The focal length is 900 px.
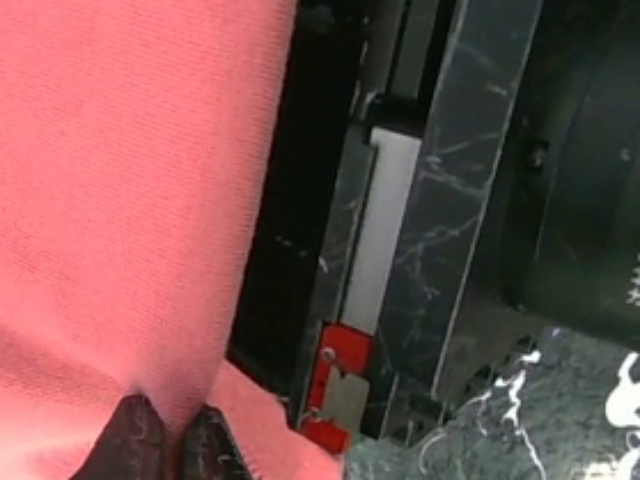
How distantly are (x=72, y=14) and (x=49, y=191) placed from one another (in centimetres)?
3.1

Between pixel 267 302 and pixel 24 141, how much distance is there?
5.1 cm

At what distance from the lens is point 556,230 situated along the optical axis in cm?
12.3

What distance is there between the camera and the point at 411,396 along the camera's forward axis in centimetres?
12.8

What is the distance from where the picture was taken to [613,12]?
120 mm

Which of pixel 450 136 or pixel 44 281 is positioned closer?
pixel 450 136

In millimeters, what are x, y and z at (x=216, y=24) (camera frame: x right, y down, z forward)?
(-15, -31, 131)

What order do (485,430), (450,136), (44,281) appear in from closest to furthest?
(450,136)
(44,281)
(485,430)

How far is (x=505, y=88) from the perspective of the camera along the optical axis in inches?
4.45

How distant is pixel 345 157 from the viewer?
12.6 cm

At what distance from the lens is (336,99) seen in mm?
143

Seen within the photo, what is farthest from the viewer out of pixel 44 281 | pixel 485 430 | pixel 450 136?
pixel 485 430

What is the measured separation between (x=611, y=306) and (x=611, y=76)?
0.098 ft

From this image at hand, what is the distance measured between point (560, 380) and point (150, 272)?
0.132 meters

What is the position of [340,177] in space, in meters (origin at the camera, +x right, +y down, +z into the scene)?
(0.002, -0.008, 0.127)

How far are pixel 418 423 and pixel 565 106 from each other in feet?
0.167

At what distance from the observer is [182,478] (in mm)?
105

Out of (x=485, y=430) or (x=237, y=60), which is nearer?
(x=237, y=60)

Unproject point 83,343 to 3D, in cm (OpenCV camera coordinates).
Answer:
(-4.4, 1.9, 16.2)

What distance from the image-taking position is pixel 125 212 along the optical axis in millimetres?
148

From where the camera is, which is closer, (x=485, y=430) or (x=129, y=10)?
(x=129, y=10)

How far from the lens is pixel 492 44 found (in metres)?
0.113

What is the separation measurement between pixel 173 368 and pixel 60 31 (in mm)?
57
